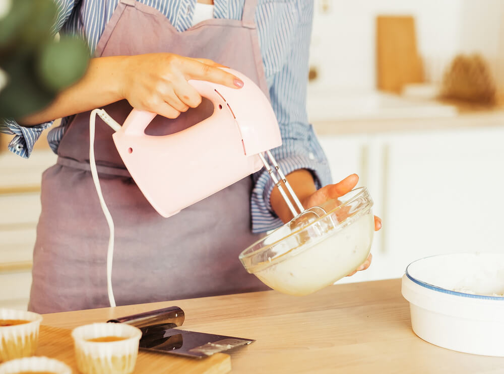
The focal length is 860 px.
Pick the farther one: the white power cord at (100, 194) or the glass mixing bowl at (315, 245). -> I'd go with the white power cord.
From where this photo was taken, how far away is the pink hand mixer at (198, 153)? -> Looks like 110.0 centimeters.
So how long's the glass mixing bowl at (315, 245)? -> I'd put the glass mixing bowl at (315, 245) at 15.6 centimeters.
